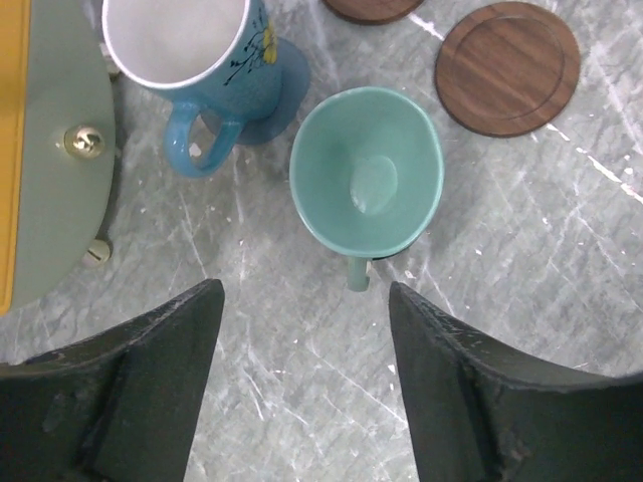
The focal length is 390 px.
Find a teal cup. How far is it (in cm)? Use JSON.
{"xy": [367, 165], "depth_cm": 27.4}
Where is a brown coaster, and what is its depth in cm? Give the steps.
Pixel: (507, 65)
Edge pixels: (436, 69), (579, 69)
Apparent size = 579 - 436 = 143 px
Actual size: about 8.9 cm
Depth = focal length * actual size / apparent size = 390 * 8.9 / 143 = 24.3 cm
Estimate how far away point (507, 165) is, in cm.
26.4
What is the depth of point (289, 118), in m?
0.292
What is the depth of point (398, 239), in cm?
22.1
